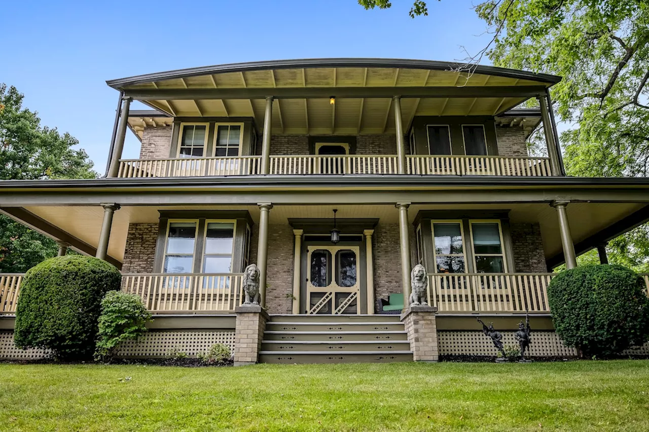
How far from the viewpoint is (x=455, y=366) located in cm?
721

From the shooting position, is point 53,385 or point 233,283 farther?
point 233,283

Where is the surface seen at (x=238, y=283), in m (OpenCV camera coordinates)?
(-2.10, 1.65, 10.74)

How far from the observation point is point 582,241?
47.2 feet

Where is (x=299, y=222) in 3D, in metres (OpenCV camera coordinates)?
(-0.72, 0.19, 12.72)

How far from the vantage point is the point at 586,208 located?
11.4 metres

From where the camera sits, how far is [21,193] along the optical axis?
35.0ft

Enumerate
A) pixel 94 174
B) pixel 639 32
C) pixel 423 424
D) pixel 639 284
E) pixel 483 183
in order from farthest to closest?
1. pixel 94 174
2. pixel 639 32
3. pixel 483 183
4. pixel 639 284
5. pixel 423 424

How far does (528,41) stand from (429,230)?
35.1 feet

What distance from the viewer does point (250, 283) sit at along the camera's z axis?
8852 mm

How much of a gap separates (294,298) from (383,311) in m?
2.49

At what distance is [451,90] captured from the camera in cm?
1173

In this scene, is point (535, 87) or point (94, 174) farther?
point (94, 174)

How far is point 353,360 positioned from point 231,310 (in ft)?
11.0

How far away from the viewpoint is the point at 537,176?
35.0 ft

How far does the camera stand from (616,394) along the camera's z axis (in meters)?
4.82

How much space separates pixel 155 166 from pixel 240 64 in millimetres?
3607

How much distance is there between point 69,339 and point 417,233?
8706 millimetres

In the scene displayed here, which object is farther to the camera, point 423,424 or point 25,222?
point 25,222

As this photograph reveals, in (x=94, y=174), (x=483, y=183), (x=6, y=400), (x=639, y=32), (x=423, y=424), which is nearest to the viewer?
(x=423, y=424)

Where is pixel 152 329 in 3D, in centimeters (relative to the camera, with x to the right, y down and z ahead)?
(-365, 241, 940)

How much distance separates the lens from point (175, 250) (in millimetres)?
11938

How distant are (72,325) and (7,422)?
452cm
